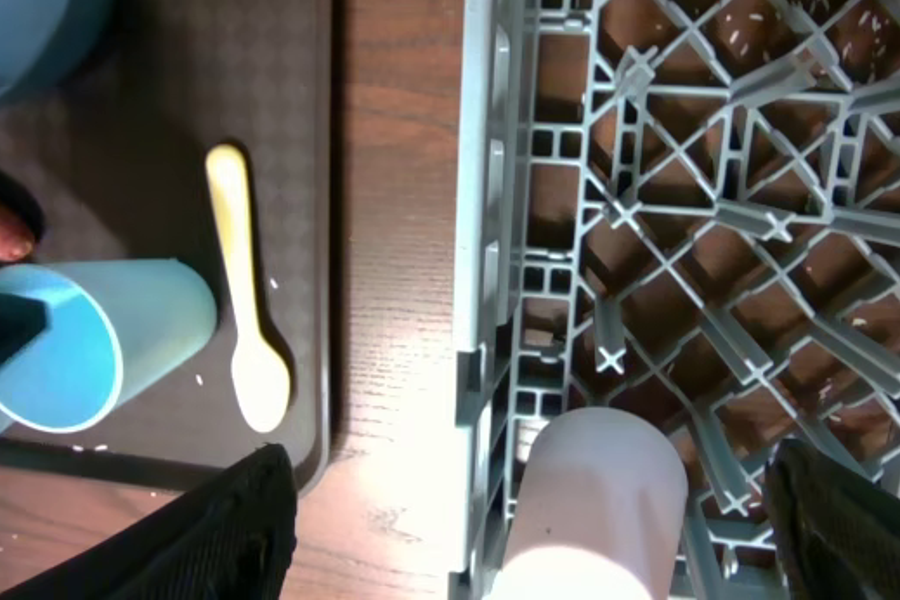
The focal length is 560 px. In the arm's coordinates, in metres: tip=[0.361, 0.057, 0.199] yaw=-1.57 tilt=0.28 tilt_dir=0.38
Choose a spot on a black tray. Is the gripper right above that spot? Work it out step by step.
Black tray: pixel (207, 71)
Spot straight below the gripper: (563, 291)
Gap right in the picture ≈ -0.191 m
Gap up in the picture ≈ 0.112 m
Picture right, in the arm's axes = (cos(yaw), sin(yaw)) = (cos(-1.57), sin(-1.57)) = (0.001, -1.000)
Picture up, in the arm's axes = (-sin(yaw), cos(yaw)) = (1.000, 0.001)
Move = gap right × picture right + gap up × picture up = -0.191 × (0.001, -1.000) + 0.112 × (1.000, 0.001) = (0.112, 0.191) m
Goal = tip + move = (0.361, 0.057) + (0.112, 0.191) = (0.473, 0.248) m
Length of the move = √(0.112² + 0.191²) = 0.221 m
Lined up (within 0.02 m)? 0.221 ≥ 0.02, so no
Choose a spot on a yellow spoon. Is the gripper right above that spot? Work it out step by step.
Yellow spoon: pixel (260, 375)
Spot straight below the gripper: (563, 291)
Gap right in the picture ≈ -0.172 m
Gap up in the picture ≈ -0.055 m
Picture right, in the arm's axes = (cos(yaw), sin(yaw)) = (cos(-1.57), sin(-1.57)) = (0.001, -1.000)
Picture up, in the arm's axes = (-sin(yaw), cos(yaw)) = (1.000, 0.001)
Move = gap right × picture right + gap up × picture up = -0.172 × (0.001, -1.000) + (-0.055) × (1.000, 0.001) = (-0.055, 0.172) m
Goal = tip + move = (0.361, 0.057) + (-0.055, 0.172) = (0.306, 0.229) m
Length of the move = √((-0.055)² + 0.172²) = 0.181 m
Lined up (within 0.02 m)? 0.181 ≥ 0.02, so no
